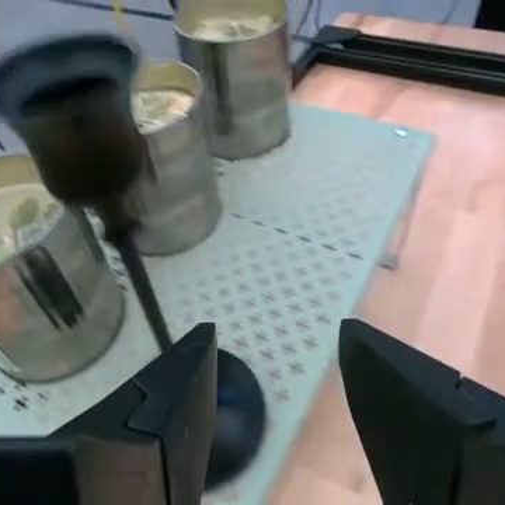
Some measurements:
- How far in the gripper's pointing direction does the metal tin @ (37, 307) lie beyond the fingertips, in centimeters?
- 7.6 centimeters
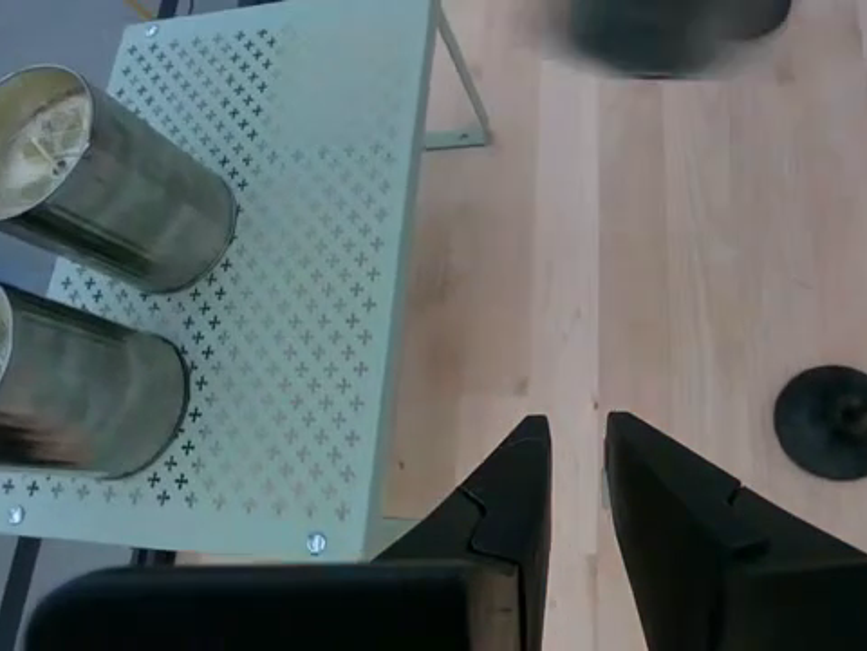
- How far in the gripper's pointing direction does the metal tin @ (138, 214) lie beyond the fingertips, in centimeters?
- 16.7 centimeters
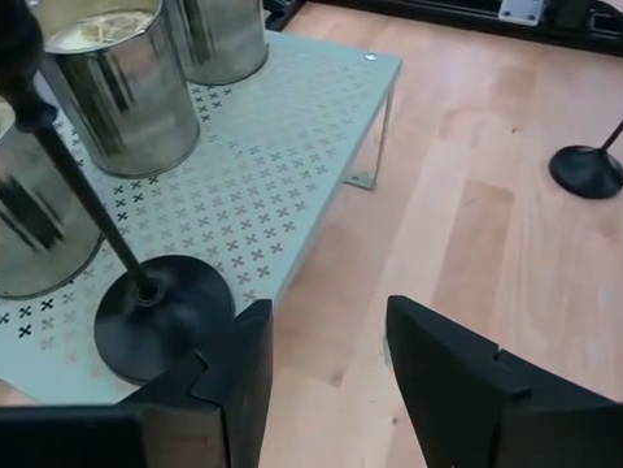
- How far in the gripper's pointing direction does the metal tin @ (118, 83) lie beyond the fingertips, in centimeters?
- 13.3 centimeters
